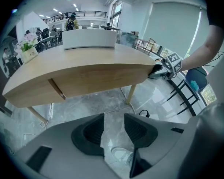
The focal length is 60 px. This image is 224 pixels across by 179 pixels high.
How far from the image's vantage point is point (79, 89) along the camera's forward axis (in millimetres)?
173

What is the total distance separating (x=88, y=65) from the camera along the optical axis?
0.106 meters

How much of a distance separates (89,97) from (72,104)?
188 millimetres

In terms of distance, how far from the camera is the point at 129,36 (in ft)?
5.092

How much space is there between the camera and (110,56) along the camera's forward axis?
0.502 ft

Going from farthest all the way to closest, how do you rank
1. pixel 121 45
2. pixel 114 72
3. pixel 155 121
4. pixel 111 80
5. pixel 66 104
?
1. pixel 66 104
2. pixel 121 45
3. pixel 111 80
4. pixel 114 72
5. pixel 155 121

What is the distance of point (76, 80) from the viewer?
0.447 ft

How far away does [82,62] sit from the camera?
0.360ft

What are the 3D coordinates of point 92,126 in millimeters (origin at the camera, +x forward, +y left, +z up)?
(64, 26, -50)

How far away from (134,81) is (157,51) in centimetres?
231.2

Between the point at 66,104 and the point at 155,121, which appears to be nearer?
the point at 155,121

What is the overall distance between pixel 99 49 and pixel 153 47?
244.1 centimetres

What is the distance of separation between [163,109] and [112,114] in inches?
28.00

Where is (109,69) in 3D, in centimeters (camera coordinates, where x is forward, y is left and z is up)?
(13.2, 0.7, 5.1)

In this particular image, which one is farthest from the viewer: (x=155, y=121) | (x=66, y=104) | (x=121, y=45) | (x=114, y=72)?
(x=66, y=104)

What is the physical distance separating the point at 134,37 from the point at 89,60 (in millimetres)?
2614

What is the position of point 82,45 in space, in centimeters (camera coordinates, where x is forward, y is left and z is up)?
(19.3, 13.8, 20.3)

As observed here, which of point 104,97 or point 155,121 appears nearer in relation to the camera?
point 155,121

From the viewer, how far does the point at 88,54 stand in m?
0.149

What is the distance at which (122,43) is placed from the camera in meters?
1.990

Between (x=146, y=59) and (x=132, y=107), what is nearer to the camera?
(x=146, y=59)

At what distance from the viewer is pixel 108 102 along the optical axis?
0.562 m

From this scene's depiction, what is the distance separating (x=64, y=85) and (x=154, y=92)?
1027mm
